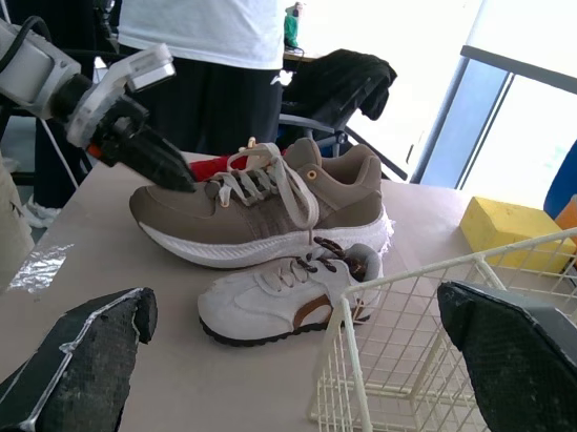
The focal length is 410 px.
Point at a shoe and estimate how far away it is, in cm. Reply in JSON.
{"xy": [256, 214], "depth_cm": 40.9}
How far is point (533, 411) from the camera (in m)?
0.07
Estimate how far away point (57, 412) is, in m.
0.06
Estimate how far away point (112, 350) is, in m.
0.08
